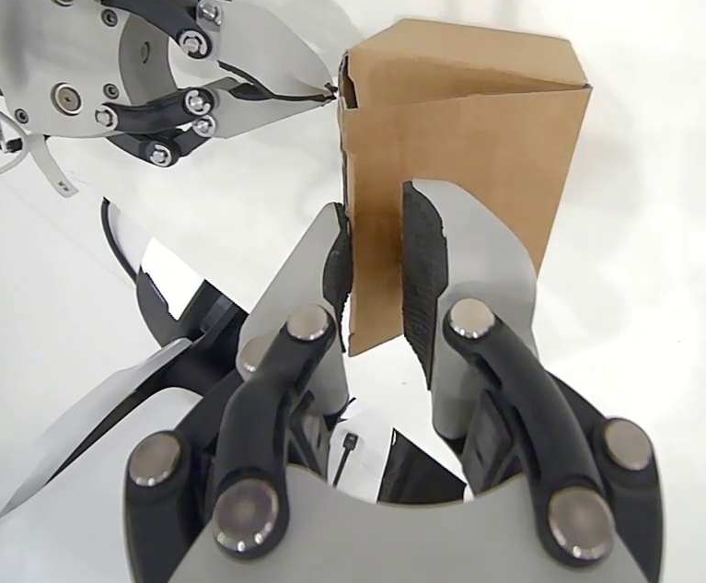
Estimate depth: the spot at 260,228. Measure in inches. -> 12 inches
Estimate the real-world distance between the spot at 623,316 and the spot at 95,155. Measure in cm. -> 37 centimetres
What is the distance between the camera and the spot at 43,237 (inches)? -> 63 inches
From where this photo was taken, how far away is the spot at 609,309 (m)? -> 0.25 metres
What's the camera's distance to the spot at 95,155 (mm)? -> 330 millimetres
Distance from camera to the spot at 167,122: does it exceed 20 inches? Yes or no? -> No
